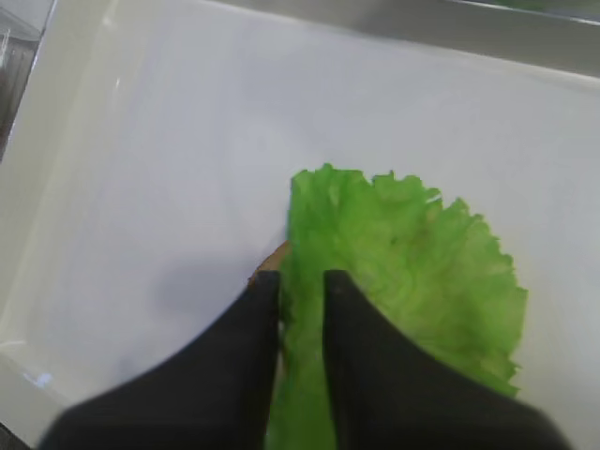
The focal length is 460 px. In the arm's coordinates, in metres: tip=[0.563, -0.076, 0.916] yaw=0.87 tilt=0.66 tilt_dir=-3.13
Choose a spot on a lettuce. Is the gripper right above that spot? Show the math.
Lettuce: at (412, 272)
Where the gripper would land: (383, 288)
Gap right in the image ≈ 0.018 m
Gap up in the image ≈ 0.008 m
Image right, in the arm's axes = (cos(yaw), sin(yaw)) = (cos(0.87), sin(0.87)) = (0.645, 0.764)
Image up, in the arm's axes = (-sin(yaw), cos(yaw)) = (-0.764, 0.645)
Move = gap right · image right + gap up · image up = 0.018 · (0.645, 0.764) + 0.008 · (-0.764, 0.645) = (0.005, 0.019) m
Goal = tip + move = (0.563, -0.076) + (0.005, 0.019) = (0.568, -0.057) m
Distance to move = √(0.005² + 0.019²) = 0.01965 m
Lined up (within 0.02 m)? 0.01965 < 0.02, so yes
